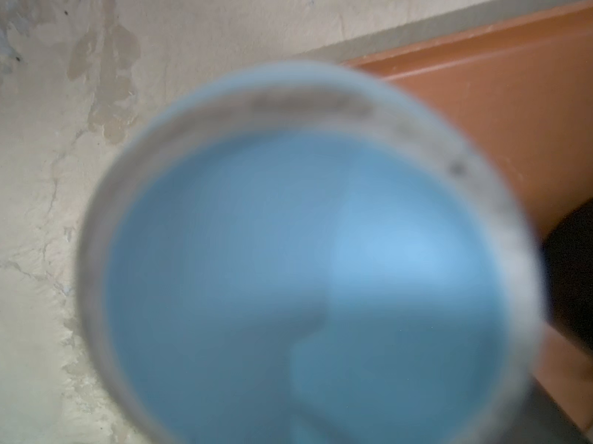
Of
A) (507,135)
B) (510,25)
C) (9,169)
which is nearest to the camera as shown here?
(510,25)

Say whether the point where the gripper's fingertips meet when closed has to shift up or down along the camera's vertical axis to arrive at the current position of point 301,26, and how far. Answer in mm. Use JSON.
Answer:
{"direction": "up", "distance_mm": 132}

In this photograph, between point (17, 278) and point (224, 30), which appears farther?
point (17, 278)

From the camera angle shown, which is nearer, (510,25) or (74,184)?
(510,25)

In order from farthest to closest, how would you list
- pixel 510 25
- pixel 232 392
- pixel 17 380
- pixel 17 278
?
pixel 17 380 > pixel 17 278 > pixel 510 25 > pixel 232 392

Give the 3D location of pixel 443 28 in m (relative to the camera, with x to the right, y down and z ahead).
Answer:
(0.060, -0.076, 0.111)

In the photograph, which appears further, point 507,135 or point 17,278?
point 17,278

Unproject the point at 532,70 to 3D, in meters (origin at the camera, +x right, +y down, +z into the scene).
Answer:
(0.093, -0.057, 0.111)

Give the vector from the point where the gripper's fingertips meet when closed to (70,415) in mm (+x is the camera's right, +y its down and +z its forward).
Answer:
(-207, 129, 126)

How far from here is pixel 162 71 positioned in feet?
0.394

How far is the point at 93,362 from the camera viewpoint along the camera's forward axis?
19.4 centimetres

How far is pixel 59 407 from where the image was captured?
0.717 ft

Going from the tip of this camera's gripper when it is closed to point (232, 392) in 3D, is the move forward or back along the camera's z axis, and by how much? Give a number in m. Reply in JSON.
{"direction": "back", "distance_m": 0.027}

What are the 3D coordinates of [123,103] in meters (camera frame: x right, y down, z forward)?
(-0.097, -0.063, 0.126)

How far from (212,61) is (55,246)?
168 mm

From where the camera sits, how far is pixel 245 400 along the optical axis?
0.220ft

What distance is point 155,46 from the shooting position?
11.7 centimetres

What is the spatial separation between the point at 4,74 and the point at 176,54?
0.115 m

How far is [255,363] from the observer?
8.0 cm

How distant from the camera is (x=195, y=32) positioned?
0.114m

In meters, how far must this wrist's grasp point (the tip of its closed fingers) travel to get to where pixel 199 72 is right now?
0.127

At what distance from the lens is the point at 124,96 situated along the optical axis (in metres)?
0.125

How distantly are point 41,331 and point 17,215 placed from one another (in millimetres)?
101

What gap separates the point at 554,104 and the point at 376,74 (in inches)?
2.81

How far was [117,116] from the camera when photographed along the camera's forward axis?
129 millimetres

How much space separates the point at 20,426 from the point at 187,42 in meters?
0.399

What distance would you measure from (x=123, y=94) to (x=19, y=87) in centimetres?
7.1
